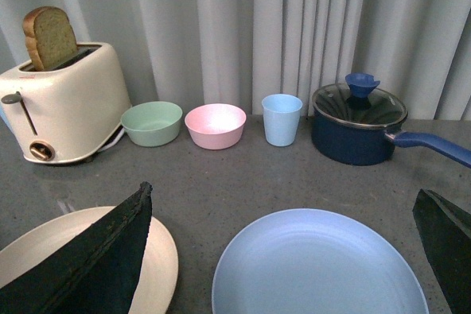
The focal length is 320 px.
Q: How much do the fingers need to go left or right to get in line with the light blue plate located at (297, 261), in cm?
A: right: 4.4
Q: Camera distance of the light blue plate located at (297, 261), in cm?
A: 38.4
Q: Identify whether the end effector should move up or down in the wrist image to point at the light blue plate located at (297, 261).
A: down
